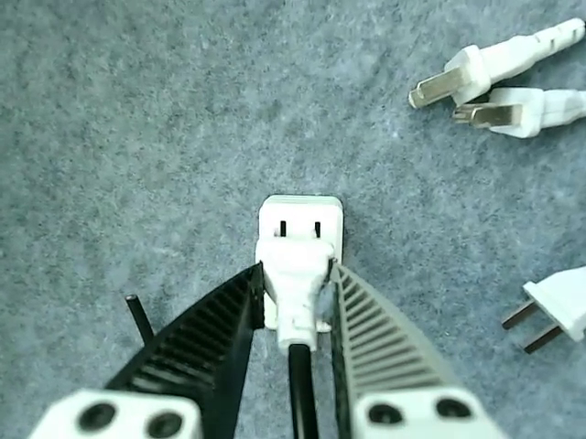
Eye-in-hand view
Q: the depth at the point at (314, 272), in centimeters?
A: 12.9 centimeters.
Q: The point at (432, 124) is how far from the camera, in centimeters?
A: 14.7 centimeters.
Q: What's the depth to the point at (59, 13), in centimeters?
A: 14.9 centimeters.
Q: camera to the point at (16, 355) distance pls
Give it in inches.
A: 7.5 inches.
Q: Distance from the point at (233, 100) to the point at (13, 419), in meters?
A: 0.191 meters.
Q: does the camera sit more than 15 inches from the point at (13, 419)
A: No.
